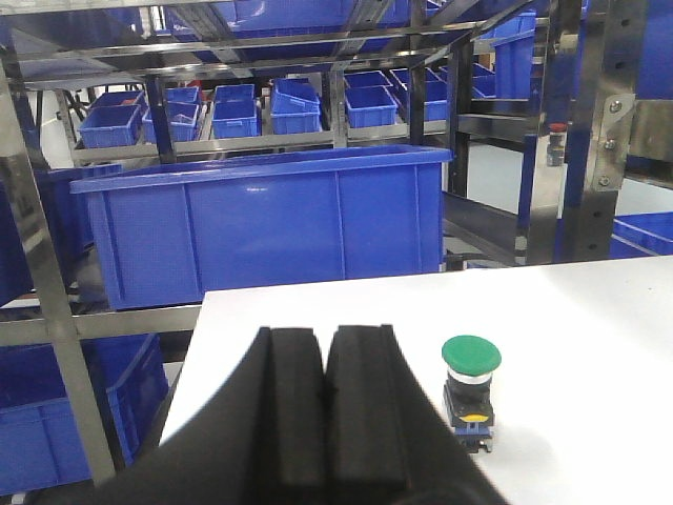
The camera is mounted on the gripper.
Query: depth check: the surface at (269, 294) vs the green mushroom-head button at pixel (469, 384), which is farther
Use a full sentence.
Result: Between the surface at (269, 294) and the green mushroom-head button at pixel (469, 384), the one lying at greater depth is the surface at (269, 294).
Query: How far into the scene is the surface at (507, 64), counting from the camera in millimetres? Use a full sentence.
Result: From where the picture was taken, the surface at (507, 64) is about 1373 mm away.
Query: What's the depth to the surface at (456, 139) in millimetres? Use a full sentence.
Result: Measured from the camera, the surface at (456, 139) is 1328 mm away.
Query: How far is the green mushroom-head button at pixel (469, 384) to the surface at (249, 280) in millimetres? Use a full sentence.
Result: The green mushroom-head button at pixel (469, 384) and the surface at (249, 280) sit about 388 mm from each other.
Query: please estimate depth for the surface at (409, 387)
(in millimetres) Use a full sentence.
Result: The camera is separated from the surface at (409, 387) by 91 mm.
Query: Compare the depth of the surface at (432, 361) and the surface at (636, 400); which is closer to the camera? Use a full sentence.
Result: Of the surface at (432, 361) and the surface at (636, 400), the lower depth value goes to the surface at (636, 400).
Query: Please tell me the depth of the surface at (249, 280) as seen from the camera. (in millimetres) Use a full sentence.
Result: The camera is separated from the surface at (249, 280) by 674 mm.
